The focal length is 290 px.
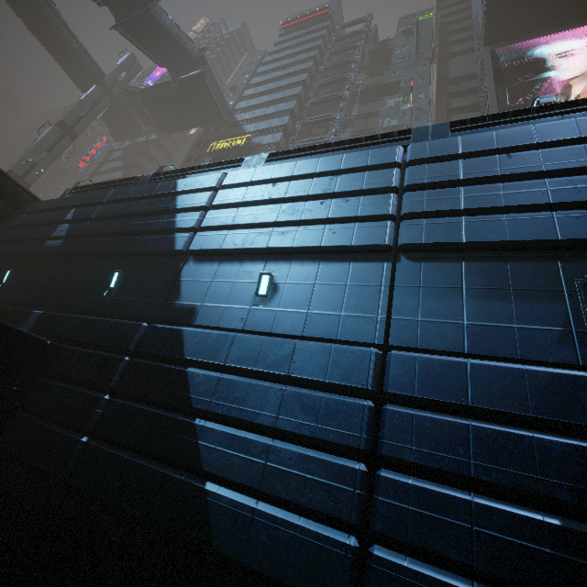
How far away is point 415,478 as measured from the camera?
13.9 feet

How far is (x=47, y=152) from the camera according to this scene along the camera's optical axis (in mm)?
33719

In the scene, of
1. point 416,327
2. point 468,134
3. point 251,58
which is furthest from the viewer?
point 251,58

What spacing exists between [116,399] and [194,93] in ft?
131

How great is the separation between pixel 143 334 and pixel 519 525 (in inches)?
317

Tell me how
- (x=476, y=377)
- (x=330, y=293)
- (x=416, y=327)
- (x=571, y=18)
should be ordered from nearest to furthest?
(x=476, y=377)
(x=416, y=327)
(x=330, y=293)
(x=571, y=18)

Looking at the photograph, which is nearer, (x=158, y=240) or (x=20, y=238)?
(x=158, y=240)

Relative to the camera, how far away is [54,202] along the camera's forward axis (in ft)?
47.2

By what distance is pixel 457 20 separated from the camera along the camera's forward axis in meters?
39.8

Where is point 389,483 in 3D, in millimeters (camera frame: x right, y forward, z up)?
(1387, 4246, -2753)

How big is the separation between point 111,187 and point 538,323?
16828mm

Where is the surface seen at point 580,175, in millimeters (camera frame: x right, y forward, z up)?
(5840, 5980, 2402)

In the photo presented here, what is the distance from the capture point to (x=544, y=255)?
214 inches

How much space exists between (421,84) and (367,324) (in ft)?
120

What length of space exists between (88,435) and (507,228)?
32.8ft

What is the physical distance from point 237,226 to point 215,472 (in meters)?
6.24

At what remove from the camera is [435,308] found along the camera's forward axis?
559cm

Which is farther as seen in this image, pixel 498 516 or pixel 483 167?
pixel 483 167

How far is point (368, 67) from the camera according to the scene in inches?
1522

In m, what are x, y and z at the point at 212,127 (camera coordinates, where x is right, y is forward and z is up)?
(-11.11, 40.16, 22.65)

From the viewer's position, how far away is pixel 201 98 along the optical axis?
36.0 meters

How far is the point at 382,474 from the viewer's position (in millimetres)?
4340

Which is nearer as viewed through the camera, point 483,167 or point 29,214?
point 483,167
